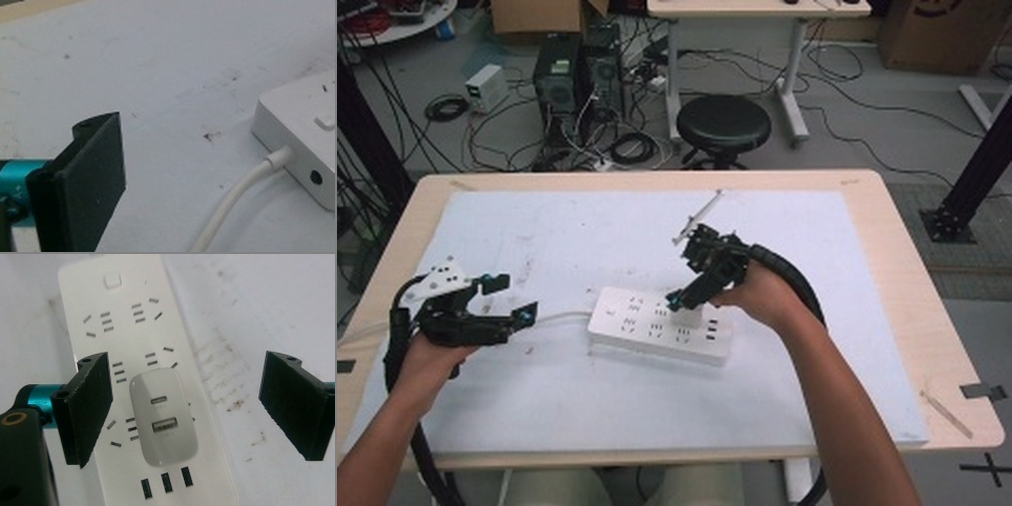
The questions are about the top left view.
When the surface at 115,167 and the surface at 93,24 are compared by distance to the camera, the closer is the surface at 115,167.
When the surface at 247,251 and the surface at 165,41 are compared by distance to the camera, the closer is the surface at 247,251.
When the surface at 177,125 and the surface at 46,178 are compared by distance to the camera, the closer is the surface at 46,178.
